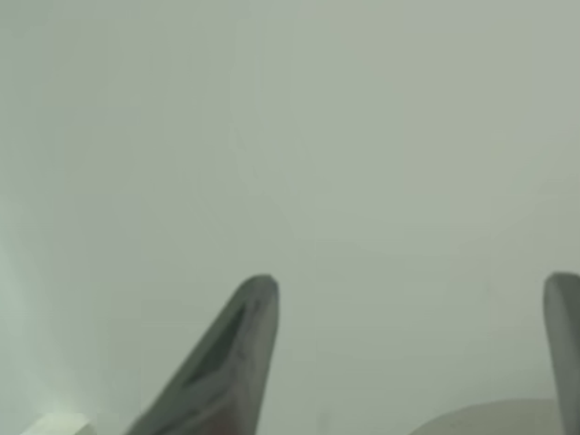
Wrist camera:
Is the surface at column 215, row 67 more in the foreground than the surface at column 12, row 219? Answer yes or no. yes
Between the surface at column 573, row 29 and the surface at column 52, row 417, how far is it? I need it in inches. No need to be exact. 32
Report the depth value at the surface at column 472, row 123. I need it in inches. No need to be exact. 20
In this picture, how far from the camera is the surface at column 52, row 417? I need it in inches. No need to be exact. 36
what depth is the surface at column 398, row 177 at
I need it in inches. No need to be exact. 22
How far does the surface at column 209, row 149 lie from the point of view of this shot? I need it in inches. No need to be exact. 25
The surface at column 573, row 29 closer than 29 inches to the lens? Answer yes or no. yes
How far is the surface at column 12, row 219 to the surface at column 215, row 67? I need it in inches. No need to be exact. 14
